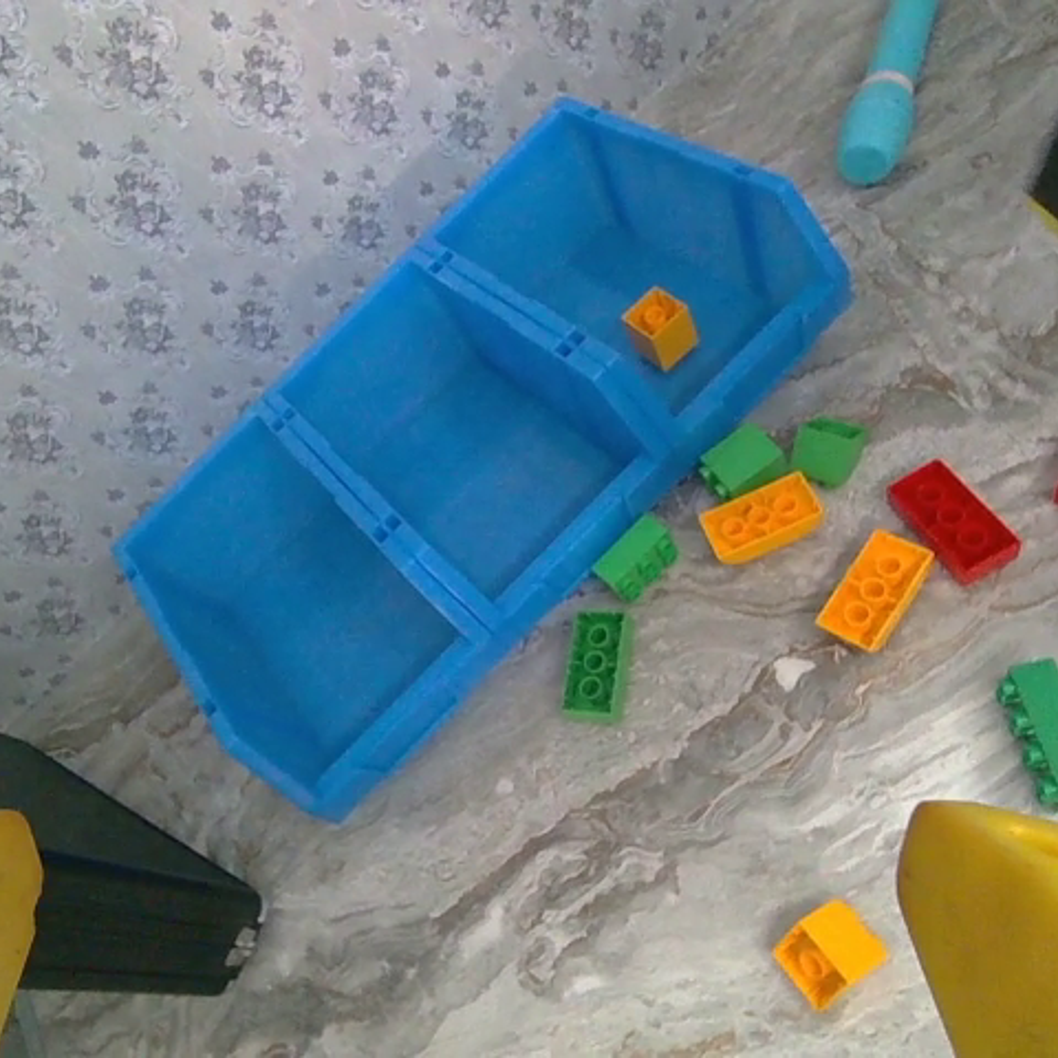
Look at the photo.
Would swinging the camera left bring the black case seen at <139, 913> closer to the middle of the image? Return JSON.
=> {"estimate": "yes"}
Claim one says the red lego seen at <933, 501> is the smaller object; claim two says the blue bin seen at <428, 483> is the smaller object. Which is right, claim one or claim two? Return JSON.
=> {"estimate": "claim one"}
Relative to the red lego seen at <933, 501>, is steering to the right a move away from or toward it? Return JSON.
=> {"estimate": "toward"}
If only a small saucer is free to put one down on, which would fit on it more easily, the blue bin seen at <428, 483> or the red lego seen at <933, 501>? Return JSON.
=> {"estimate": "the red lego"}
